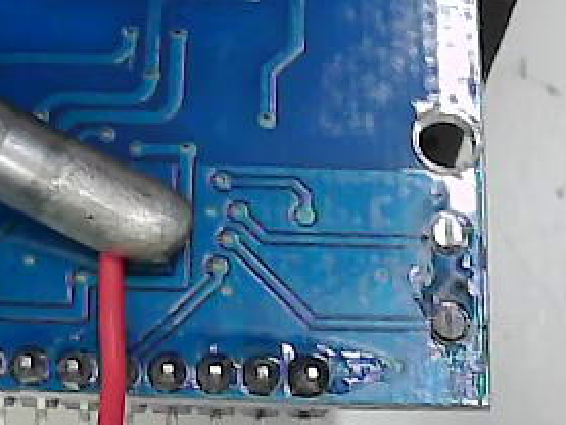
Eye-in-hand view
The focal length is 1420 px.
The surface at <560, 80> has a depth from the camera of 0.247 meters.
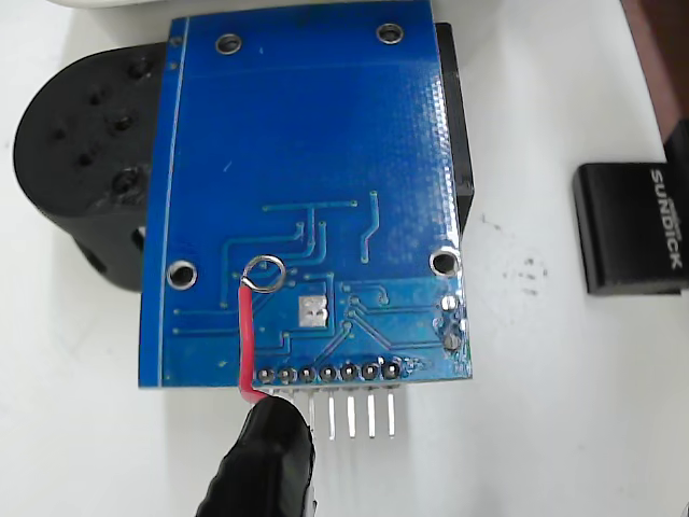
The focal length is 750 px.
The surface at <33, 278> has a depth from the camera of 0.272 meters.
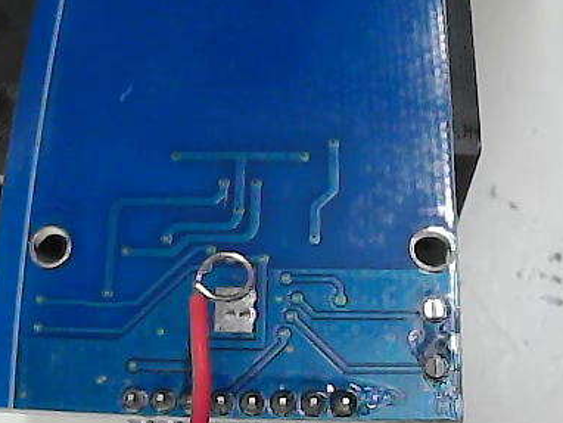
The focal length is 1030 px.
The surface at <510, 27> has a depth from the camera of 0.285 meters.
